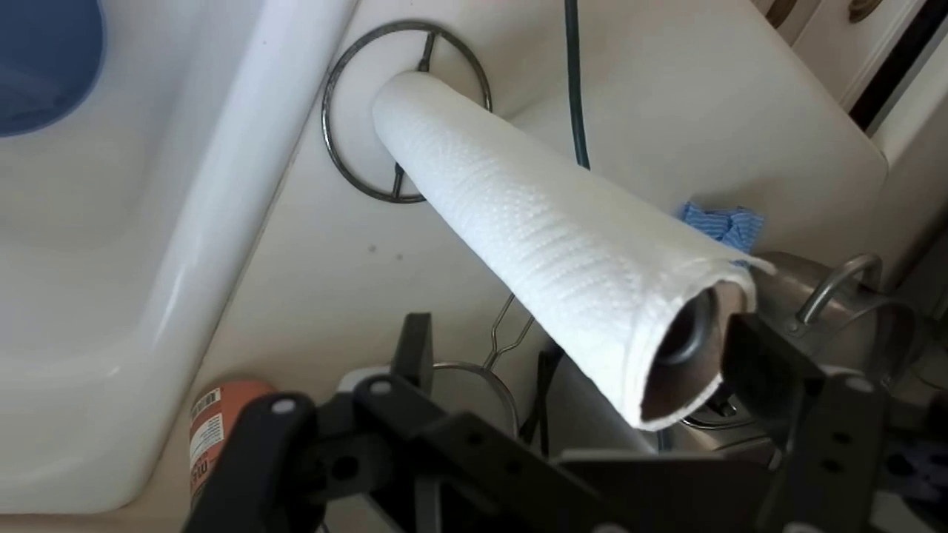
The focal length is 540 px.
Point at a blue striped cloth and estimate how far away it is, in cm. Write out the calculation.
Location: (732, 226)
Edges: (685, 204), (757, 236)
Span in the image = sqrt((757 - 685)^2 + (236 - 204)^2) = 79 px
Actual span: about 7.6 cm
Depth = focal length * actual span / span in the image = 540 * 7.6 / 79 = 51.9 cm
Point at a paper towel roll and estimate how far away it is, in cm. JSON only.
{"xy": [505, 183], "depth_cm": 22.5}
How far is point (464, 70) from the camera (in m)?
0.383
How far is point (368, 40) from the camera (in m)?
0.346
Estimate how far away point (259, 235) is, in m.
0.376
